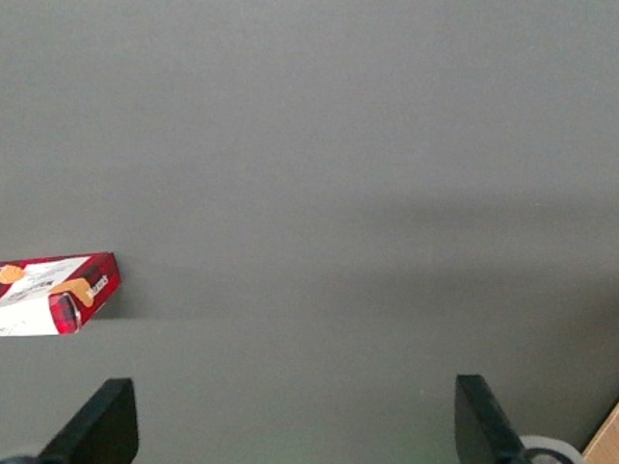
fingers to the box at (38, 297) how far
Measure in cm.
43.5 cm
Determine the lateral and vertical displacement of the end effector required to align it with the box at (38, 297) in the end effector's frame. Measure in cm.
left: 26.1 cm, down: 8.9 cm
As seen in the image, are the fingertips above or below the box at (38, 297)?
below
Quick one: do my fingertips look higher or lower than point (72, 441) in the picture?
higher
